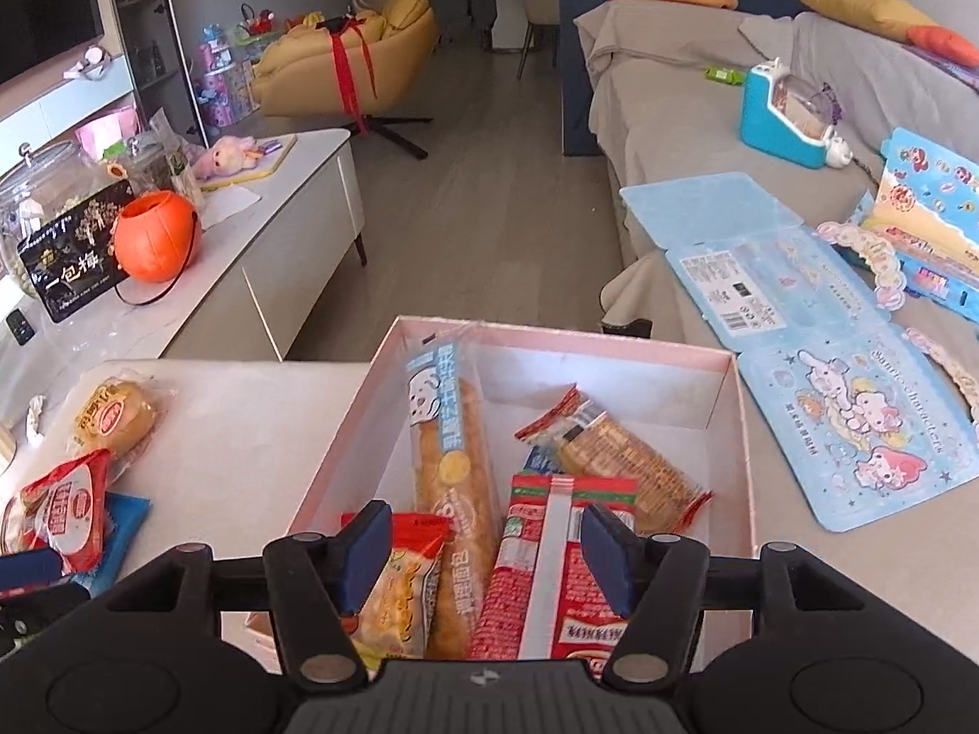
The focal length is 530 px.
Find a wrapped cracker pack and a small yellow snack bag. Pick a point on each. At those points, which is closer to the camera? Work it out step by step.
Wrapped cracker pack: pixel (613, 457), depth ≈ 27.0 cm
Small yellow snack bag: pixel (400, 598), depth ≈ 20.2 cm
Depths: 20.2 < 27.0
Closer to the camera: small yellow snack bag
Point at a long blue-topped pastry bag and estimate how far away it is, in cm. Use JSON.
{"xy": [446, 449], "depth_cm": 24.7}
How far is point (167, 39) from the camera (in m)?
1.959
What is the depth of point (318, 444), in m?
0.328
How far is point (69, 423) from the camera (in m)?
0.360
